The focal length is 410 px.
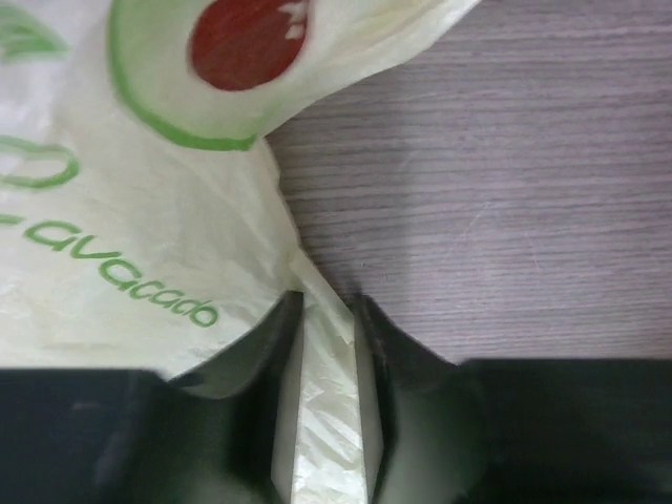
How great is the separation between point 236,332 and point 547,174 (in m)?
0.12

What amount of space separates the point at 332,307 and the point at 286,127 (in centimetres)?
6.3

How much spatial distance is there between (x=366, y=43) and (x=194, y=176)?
0.07 m

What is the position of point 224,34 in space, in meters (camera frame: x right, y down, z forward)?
(-0.033, -0.065, 0.121)

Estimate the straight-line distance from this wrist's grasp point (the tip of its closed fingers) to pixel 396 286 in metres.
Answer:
0.03

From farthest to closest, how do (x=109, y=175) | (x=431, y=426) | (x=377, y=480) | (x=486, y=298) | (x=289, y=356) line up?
(x=486, y=298)
(x=109, y=175)
(x=289, y=356)
(x=377, y=480)
(x=431, y=426)

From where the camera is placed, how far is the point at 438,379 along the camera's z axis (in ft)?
0.24

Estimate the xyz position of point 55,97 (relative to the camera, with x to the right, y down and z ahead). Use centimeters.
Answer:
(-8.6, -4.8, 12.4)

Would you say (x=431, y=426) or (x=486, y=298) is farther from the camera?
(x=486, y=298)

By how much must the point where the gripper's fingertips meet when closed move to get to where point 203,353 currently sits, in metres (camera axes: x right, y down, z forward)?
(-0.047, 0.019, 0.004)

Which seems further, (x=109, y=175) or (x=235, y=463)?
(x=109, y=175)

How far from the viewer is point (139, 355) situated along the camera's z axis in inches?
6.03

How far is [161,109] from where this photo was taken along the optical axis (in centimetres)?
12.7

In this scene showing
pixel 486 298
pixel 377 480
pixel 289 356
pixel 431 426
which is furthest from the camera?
pixel 486 298

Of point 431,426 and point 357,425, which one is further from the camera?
point 357,425

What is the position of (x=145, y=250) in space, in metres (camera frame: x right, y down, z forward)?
(-0.065, -0.001, 0.139)

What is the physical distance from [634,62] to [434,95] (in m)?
0.06

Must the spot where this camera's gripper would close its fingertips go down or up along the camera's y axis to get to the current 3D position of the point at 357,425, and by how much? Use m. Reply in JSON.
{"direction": "down", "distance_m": 0.051}

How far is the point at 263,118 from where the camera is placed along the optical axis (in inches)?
5.02

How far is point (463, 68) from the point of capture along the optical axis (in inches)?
5.03

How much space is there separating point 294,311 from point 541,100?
0.343ft

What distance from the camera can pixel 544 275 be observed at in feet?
0.50

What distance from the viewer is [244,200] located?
0.14 metres

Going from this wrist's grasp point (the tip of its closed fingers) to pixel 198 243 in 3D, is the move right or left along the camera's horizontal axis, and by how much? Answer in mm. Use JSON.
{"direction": "left", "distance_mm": 43}

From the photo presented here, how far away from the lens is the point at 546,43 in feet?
0.41

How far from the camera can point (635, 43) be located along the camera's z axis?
12.7cm

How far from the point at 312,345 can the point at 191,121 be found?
0.288 feet
